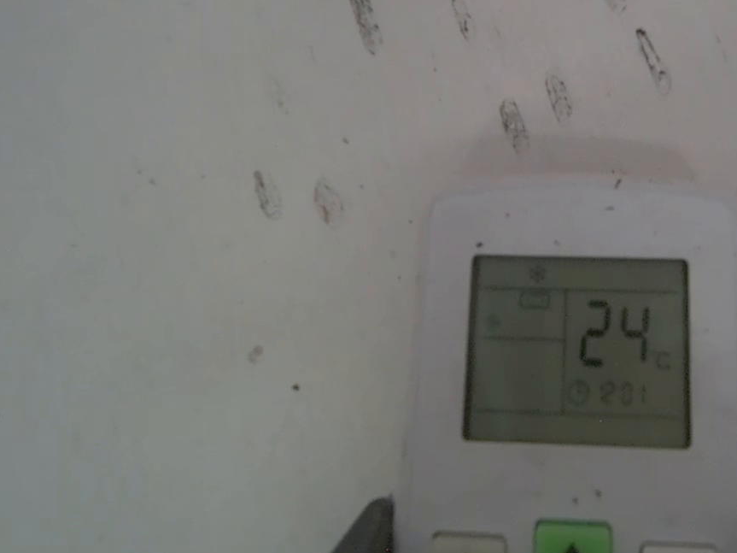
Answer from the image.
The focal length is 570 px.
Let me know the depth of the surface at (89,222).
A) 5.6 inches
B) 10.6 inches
A

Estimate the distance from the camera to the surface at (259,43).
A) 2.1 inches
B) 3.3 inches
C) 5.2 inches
C

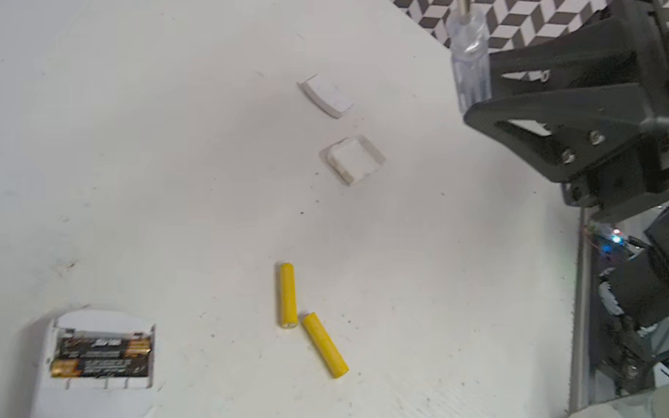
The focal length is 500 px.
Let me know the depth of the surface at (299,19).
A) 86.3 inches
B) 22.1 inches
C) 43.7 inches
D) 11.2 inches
B

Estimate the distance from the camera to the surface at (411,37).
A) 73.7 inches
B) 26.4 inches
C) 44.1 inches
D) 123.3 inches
B

